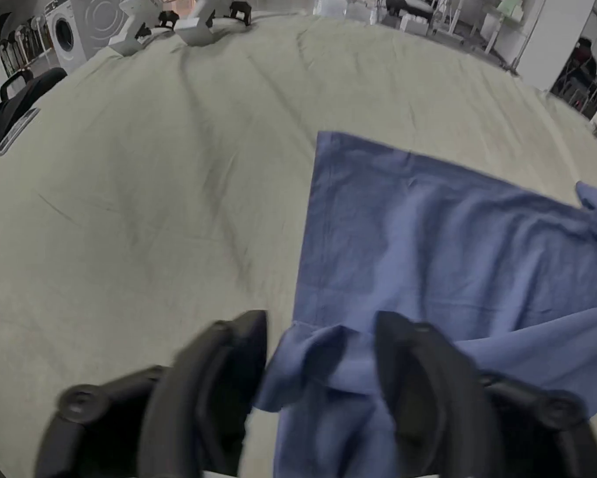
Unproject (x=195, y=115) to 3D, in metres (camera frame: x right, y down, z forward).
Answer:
(-0.130, -0.147, 0.263)

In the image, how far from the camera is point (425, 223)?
0.648 ft

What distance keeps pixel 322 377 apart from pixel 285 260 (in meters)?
0.086

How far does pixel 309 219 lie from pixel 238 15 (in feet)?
2.129

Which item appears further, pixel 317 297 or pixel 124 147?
pixel 124 147

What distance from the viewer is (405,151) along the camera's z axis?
0.795 ft

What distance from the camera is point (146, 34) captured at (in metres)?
0.451

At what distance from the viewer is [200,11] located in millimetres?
364

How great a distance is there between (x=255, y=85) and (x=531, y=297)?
0.420 metres

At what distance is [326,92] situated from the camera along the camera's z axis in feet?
0.968

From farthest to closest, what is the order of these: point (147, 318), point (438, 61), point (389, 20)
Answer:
point (389, 20), point (438, 61), point (147, 318)

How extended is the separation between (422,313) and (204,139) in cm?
26.1

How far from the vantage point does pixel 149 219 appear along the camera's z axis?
195 millimetres

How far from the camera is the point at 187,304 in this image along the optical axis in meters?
0.165

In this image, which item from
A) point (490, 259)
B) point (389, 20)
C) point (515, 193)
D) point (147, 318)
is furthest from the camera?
point (389, 20)

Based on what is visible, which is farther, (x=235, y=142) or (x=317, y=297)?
(x=235, y=142)

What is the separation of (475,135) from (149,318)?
436mm

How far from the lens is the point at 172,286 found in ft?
0.559

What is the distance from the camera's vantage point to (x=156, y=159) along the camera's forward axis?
0.228 m

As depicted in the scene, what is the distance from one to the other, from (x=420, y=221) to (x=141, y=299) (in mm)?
235

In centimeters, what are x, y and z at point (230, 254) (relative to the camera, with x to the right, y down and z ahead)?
(-5.1, 1.2, 18.4)

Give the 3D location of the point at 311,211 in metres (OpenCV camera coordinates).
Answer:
(0.010, -0.022, 0.202)

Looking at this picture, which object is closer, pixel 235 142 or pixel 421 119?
pixel 235 142
